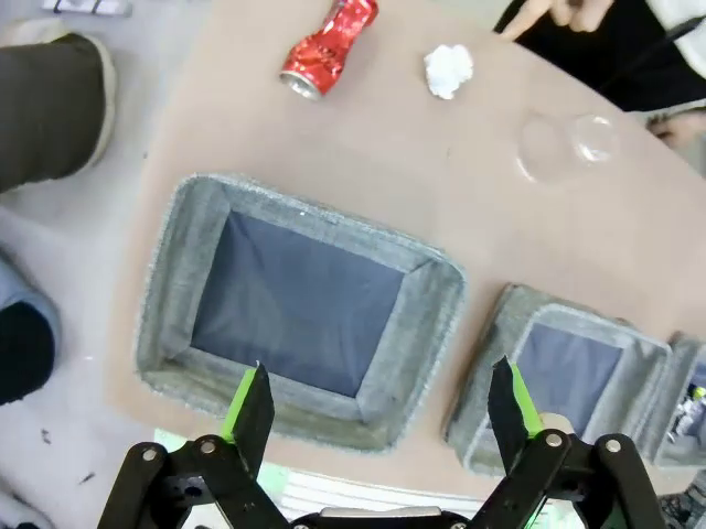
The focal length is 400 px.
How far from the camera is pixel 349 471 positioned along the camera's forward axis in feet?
1.571

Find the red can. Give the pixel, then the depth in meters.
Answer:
(329, 46), 0.355 meters

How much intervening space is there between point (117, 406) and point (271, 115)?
0.408 m

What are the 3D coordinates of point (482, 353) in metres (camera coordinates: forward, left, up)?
(0.447, -0.146, -0.098)

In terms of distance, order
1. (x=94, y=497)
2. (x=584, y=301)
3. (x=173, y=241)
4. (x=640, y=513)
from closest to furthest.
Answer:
(x=640, y=513) < (x=173, y=241) < (x=584, y=301) < (x=94, y=497)

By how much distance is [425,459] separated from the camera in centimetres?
48.9

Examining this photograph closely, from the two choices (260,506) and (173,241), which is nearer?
(260,506)

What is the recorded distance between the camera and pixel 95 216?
3.834 ft

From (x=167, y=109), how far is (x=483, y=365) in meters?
0.462

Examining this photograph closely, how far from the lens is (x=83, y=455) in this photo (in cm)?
128.0

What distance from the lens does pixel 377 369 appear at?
45.0 centimetres

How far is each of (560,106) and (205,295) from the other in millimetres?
487

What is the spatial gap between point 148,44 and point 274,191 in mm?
1268

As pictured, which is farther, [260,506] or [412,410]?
[412,410]

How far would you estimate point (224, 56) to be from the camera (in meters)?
0.384

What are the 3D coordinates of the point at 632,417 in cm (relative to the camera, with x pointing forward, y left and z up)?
(45.8, -40.0, -21.5)

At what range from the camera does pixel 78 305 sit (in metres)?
1.198

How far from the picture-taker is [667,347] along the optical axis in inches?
16.77
